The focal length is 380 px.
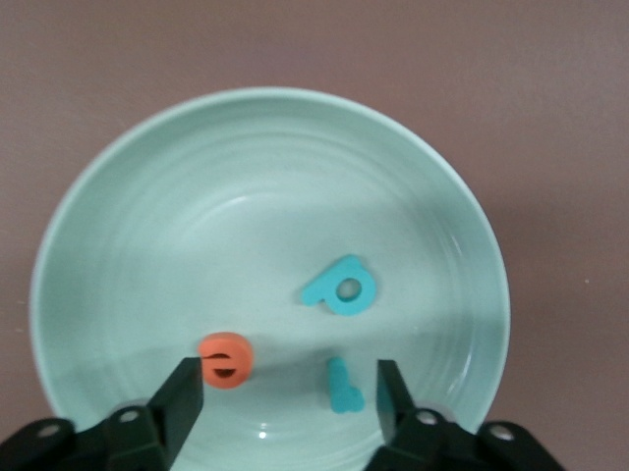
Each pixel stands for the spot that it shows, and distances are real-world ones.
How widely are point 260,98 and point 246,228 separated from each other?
0.193 ft

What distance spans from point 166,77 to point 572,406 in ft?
0.843

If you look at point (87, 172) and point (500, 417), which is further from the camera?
point (500, 417)

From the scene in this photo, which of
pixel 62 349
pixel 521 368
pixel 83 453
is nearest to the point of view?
pixel 83 453

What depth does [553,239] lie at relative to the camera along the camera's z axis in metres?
0.182

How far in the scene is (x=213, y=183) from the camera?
171mm

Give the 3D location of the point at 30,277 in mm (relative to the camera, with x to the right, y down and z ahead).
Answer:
(-138, 19, 182)

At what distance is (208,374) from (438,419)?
115mm

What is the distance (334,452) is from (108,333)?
12.5 cm

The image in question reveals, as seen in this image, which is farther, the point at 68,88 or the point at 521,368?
the point at 521,368

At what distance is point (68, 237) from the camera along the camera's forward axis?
15.7 centimetres

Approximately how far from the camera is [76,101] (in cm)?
17.0

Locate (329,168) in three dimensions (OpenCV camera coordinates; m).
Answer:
(0.006, -0.031, 0.171)

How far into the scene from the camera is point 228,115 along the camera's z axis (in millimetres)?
153

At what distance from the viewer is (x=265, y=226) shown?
0.576 feet

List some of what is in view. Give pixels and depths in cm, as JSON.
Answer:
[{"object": "green plate", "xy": [266, 128], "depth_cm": 16.1}]

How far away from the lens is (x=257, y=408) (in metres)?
0.189

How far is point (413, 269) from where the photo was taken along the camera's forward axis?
179mm
